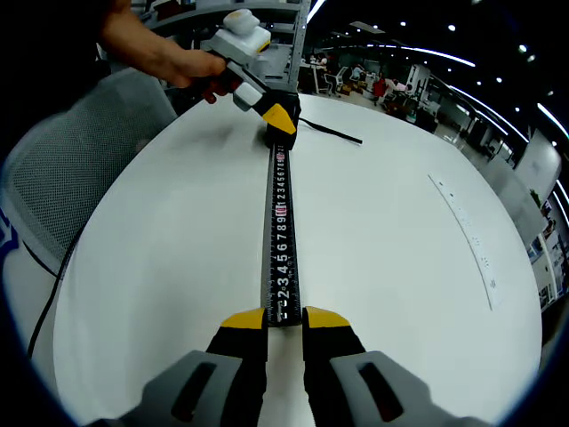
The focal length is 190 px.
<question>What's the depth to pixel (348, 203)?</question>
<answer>0.216 m</answer>
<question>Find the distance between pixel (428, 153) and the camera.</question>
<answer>0.407 m</answer>
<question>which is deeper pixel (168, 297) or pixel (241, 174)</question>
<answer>pixel (241, 174)</answer>
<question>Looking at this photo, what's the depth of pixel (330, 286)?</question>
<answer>0.149 m</answer>
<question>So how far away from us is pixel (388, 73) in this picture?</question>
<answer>3.611 m</answer>
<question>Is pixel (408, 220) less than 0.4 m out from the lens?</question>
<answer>yes</answer>
